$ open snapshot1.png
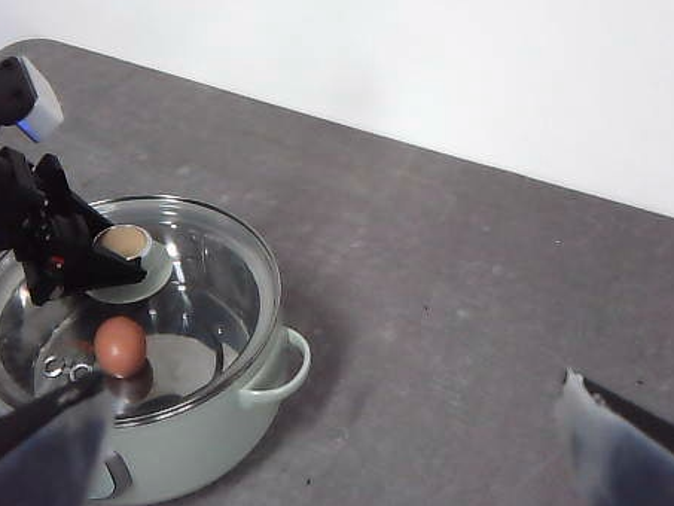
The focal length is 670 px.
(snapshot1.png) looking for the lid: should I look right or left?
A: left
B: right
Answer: A
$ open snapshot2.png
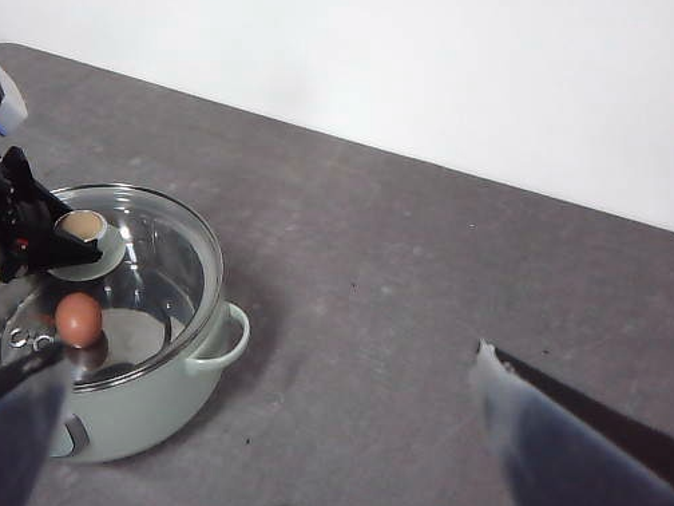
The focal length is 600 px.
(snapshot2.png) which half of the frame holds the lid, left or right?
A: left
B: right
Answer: A
